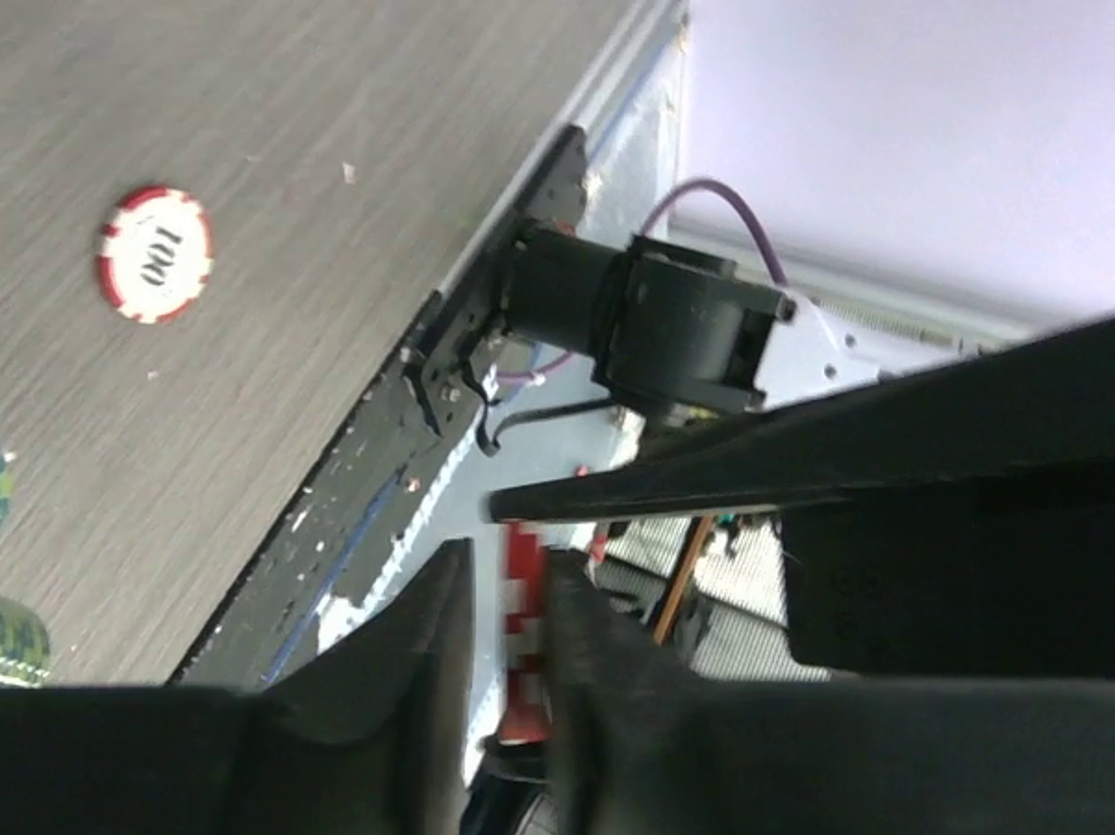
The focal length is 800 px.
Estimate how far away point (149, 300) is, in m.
0.235
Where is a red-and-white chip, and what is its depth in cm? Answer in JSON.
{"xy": [156, 250], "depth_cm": 23.1}
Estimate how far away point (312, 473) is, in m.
0.362
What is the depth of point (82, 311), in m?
0.219
